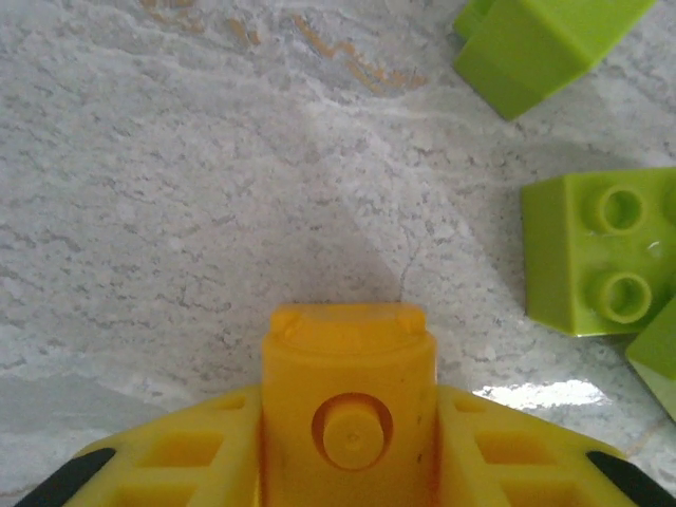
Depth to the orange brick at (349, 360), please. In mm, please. ~69 mm.
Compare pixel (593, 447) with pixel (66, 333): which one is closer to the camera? Pixel (593, 447).
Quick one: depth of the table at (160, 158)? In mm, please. ~94 mm.
